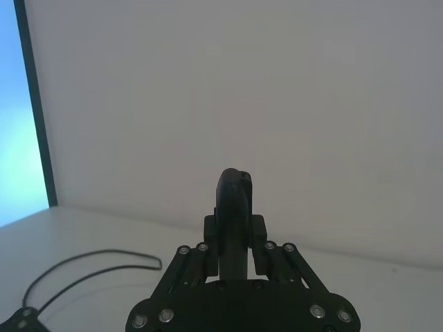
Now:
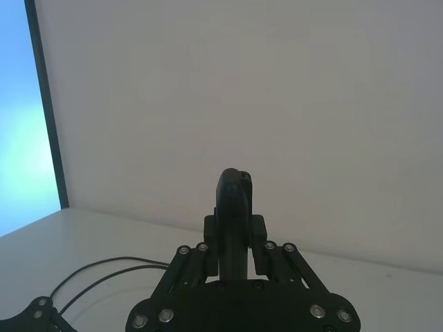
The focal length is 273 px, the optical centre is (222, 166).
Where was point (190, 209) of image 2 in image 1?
[183, 204]
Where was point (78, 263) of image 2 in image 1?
[63, 260]
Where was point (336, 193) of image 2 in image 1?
[338, 183]
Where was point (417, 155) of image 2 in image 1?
[424, 139]
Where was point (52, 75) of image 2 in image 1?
[39, 65]
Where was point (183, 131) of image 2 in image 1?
[175, 121]
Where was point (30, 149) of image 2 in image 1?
[16, 144]
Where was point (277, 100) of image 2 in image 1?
[273, 85]
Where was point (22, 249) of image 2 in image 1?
[3, 247]
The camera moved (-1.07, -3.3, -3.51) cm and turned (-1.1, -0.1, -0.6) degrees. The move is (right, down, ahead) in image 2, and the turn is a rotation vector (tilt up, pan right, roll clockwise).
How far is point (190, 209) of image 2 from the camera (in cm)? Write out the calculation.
Match in image 1: (183, 204)
Lens distortion: small
Corrected for the turn = (183, 204) rotated by (1.1, 0.1, 0.6) degrees = (183, 198)
Shift in y = 198 − 209 = -11 px
Pixels from centre = 198 − 166 = 32 px
Depth = (focal length × move down − pixels from centre × move ahead) / shift = (273 × (-3.3) − 32 × (-3.51)) / (-11) = (-900.9 − (-112.32)) / (-11) = -788.58 / (-11) = 71.7 cm
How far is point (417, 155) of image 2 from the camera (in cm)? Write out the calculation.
Match in image 1: (424, 139)
Lens distortion: small
Corrected for the turn = (424, 139) rotated by (1.1, 0.1, 0.6) degrees = (425, 136)
Shift in y = 136 − 155 = -19 px
Pixels from centre = 136 − 166 = -30 px
Depth = (focal length × move down − pixels from centre × move ahead) / shift = (273 × (-3.3) − (-30) × (-3.51)) / (-19) = (-900.9 − 105.3) / (-19) = -1006.2 / (-19) = 53.0 cm
